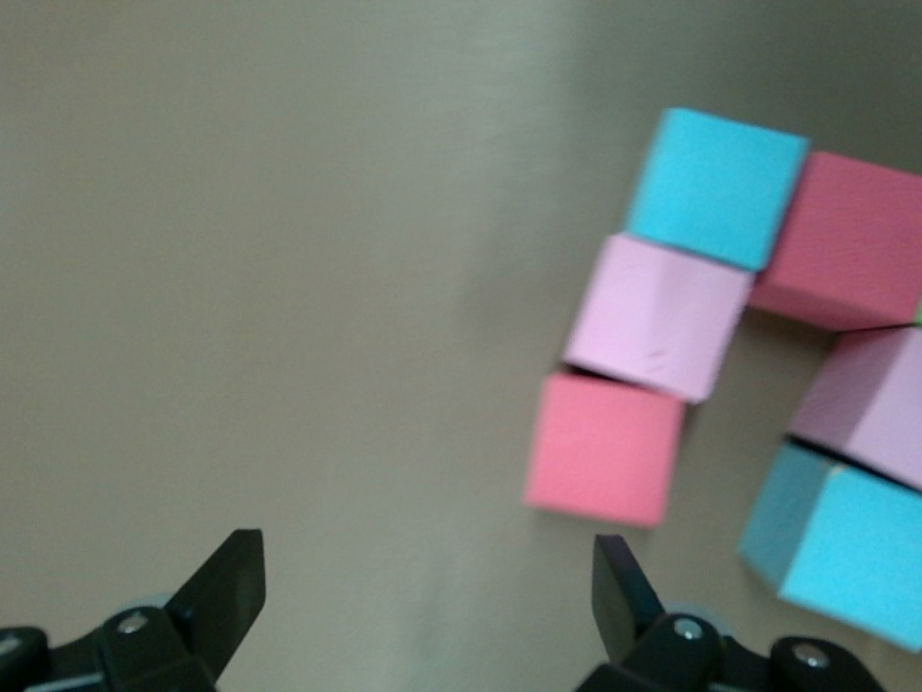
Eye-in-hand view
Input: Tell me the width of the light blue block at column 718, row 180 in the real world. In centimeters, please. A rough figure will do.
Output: 6
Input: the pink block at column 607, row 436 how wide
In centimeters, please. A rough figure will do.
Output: 6
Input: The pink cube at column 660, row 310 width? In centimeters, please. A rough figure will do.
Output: 7
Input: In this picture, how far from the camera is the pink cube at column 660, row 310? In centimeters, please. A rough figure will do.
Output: 25
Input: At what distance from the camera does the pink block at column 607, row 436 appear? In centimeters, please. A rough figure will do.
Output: 25
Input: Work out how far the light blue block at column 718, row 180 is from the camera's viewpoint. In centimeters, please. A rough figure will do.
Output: 24
